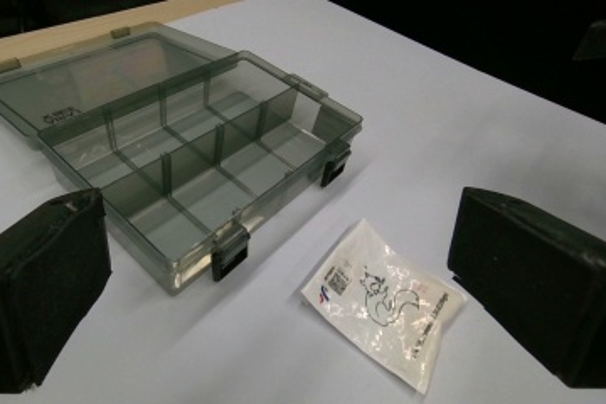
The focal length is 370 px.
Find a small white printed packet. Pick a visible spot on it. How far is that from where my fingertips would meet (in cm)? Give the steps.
Where the fingertips would meet: at (288, 208), depth ≈ 11.2 cm
Small white printed packet: at (381, 298), depth ≈ 23.0 cm
Ahead = object depth - fingertip depth = 23.0 - 11.2 = 11.8 cm
Right of the fingertips ≈ 6.9 cm
Down from the fingertips ≈ 5.9 cm
Total distance = √(ahead² + right² + down²) = √(11.8² + 6.9² + 5.9²) = 14.9 cm
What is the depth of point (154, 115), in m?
0.295
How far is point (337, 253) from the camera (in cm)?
23.8
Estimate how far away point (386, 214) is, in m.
0.282
